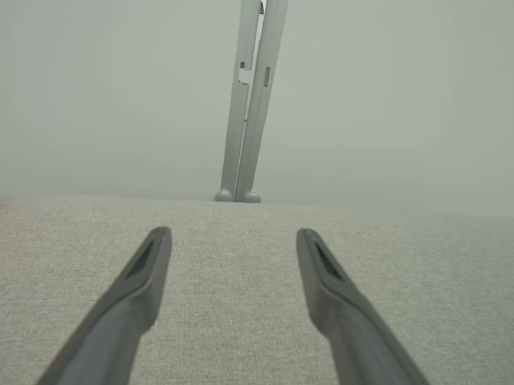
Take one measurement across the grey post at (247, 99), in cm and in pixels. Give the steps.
Actual size: about 7.6 cm
Edges: (230, 97), (268, 102)
Apparent size = sqrt((268 - 230)^2 + (102 - 97)^2) = 38 px
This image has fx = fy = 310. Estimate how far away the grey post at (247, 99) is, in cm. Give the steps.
Depth = focal length * actual size / apparent size = 310 * 7.6 / 38 = 62.0 cm
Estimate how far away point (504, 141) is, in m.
0.71
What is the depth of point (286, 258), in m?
0.29
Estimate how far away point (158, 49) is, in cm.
55.2
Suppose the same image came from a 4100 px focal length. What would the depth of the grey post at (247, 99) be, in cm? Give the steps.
Depth = focal length * actual size / apparent size = 4100 * 7.6 / 38 = 820.0 cm
